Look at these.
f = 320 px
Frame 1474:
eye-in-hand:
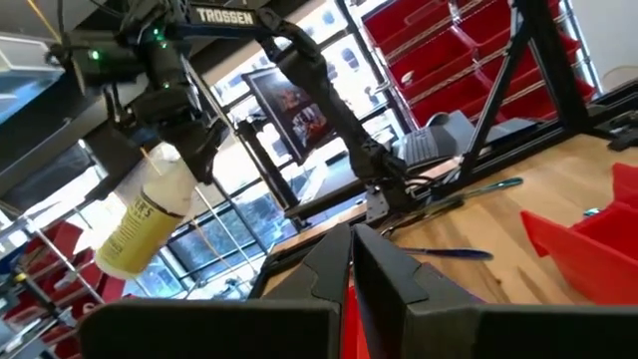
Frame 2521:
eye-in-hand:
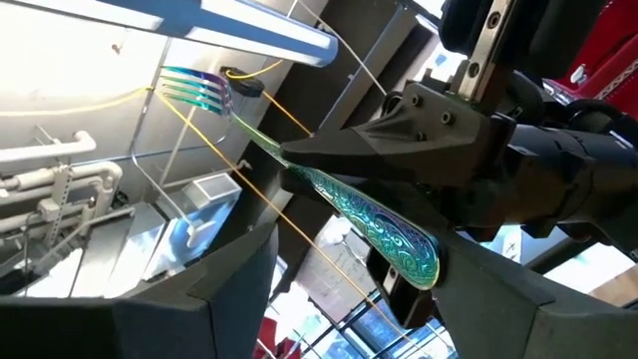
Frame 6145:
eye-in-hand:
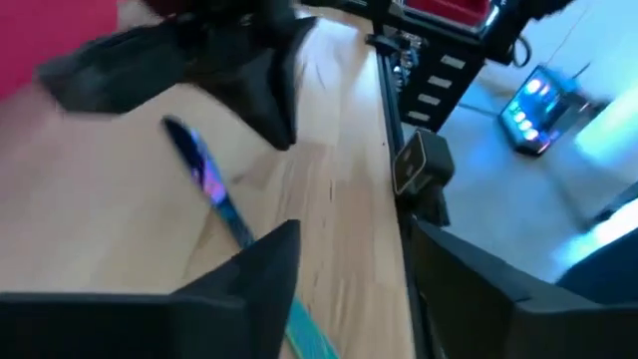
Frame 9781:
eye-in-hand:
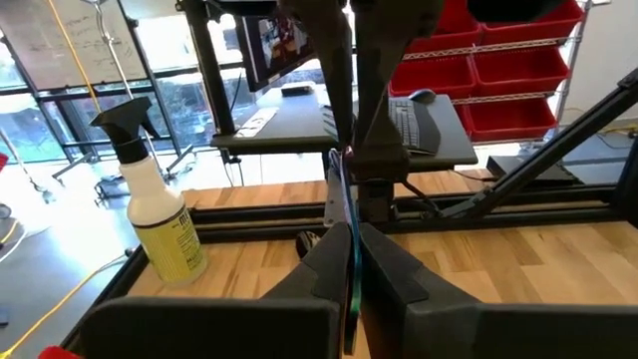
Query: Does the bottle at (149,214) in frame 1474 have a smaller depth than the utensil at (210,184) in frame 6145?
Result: No.
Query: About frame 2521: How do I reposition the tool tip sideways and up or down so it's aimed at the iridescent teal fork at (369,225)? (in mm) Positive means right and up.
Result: (7, 3)
